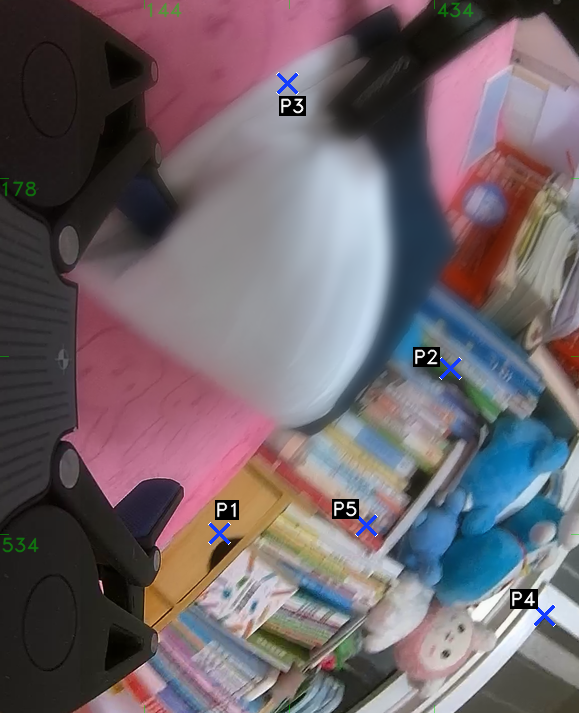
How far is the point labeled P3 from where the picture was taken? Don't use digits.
Fourteen centimetres.
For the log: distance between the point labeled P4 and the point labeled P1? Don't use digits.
Sixty-four centimetres.
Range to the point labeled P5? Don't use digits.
Forty-eight centimetres.
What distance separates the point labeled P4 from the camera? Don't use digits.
Forty-seven centimetres.
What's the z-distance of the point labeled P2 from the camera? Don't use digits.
Fifty centimetres.
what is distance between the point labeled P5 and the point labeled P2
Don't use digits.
Twenty-five centimetres.
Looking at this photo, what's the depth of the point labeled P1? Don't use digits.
Forty-seven centimetres.
